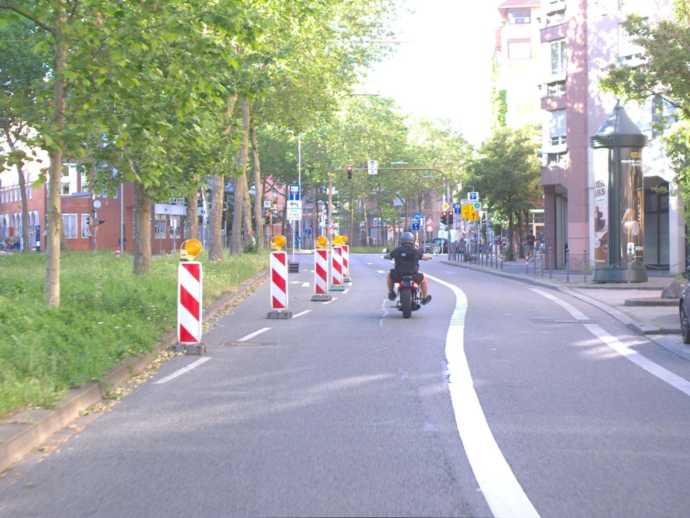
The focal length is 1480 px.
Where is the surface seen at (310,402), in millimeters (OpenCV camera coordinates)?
(-311, 1293, 13440)

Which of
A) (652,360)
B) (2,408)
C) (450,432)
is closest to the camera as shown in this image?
(2,408)

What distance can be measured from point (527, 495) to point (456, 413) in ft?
13.1

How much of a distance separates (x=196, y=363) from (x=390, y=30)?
37336mm

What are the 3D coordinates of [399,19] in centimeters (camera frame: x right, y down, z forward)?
(191, -842, 5236)

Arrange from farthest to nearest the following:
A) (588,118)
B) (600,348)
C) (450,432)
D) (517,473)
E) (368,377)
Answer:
(588,118)
(600,348)
(368,377)
(450,432)
(517,473)

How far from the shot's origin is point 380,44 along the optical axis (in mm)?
54403

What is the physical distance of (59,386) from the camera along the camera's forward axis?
39.6 ft

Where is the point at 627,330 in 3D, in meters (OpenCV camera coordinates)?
(4.69, 1.19, 24.51)

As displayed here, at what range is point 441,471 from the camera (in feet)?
31.3

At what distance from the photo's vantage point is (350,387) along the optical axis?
14781mm

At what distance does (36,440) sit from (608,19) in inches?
1852

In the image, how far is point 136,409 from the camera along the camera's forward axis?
12892mm

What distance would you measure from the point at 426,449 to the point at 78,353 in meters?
4.31

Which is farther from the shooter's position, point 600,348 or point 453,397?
point 600,348

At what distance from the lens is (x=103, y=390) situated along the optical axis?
13.0 m

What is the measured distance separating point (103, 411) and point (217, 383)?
262cm

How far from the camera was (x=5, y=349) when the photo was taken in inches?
483

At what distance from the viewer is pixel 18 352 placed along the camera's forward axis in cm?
1246

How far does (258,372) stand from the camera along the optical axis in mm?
16291

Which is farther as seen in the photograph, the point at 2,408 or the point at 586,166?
the point at 586,166

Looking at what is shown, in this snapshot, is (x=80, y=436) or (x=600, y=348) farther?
(x=600, y=348)

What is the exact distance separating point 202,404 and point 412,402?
1.91 m
